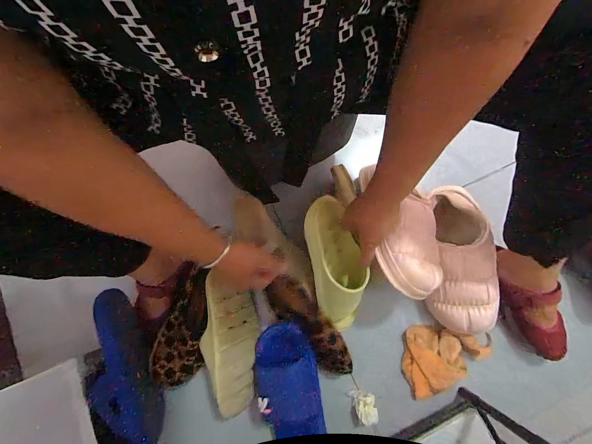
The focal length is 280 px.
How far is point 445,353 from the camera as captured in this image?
0.524 metres

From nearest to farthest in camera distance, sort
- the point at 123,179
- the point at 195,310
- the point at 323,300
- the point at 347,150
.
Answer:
the point at 123,179
the point at 323,300
the point at 195,310
the point at 347,150

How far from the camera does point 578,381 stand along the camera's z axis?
0.622 meters

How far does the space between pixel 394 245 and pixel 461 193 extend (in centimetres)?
20.0

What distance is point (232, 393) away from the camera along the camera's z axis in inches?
18.72

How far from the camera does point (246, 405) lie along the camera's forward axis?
1.616 ft

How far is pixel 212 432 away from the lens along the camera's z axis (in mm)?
521

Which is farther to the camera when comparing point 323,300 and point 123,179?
point 323,300

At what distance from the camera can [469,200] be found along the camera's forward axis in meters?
0.514

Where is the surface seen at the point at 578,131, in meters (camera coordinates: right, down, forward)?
(0.355, -0.113, 0.353)

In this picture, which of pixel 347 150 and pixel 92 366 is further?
pixel 347 150

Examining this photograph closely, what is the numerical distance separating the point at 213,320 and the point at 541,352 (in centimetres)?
60.9

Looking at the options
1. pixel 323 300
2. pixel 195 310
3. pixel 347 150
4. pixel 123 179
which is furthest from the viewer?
pixel 347 150

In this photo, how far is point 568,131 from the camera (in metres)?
0.362

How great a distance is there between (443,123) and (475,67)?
0.178 feet

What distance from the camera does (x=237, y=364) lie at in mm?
491

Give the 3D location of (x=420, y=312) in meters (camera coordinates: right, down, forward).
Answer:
(0.255, 0.186, 0.575)

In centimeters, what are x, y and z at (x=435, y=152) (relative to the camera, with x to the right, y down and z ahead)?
(14.6, -7.3, 29.3)

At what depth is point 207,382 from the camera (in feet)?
1.827

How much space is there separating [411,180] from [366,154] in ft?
1.187

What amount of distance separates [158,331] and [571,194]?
0.684m

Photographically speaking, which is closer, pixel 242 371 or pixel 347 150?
pixel 242 371

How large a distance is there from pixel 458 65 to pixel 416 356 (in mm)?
512
